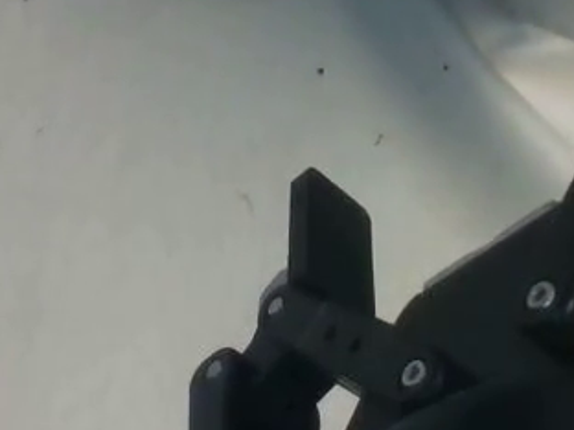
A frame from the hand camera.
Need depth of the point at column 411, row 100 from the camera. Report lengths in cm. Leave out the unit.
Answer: 57.9
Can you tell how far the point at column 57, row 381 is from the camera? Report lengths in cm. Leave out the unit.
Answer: 57.0
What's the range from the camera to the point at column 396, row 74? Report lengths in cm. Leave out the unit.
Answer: 57.1
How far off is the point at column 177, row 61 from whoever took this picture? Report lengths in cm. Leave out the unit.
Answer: 53.6
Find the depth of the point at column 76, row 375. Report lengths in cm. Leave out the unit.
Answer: 57.3
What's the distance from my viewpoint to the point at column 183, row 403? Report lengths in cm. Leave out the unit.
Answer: 59.9
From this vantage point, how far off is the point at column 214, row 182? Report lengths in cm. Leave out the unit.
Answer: 56.4
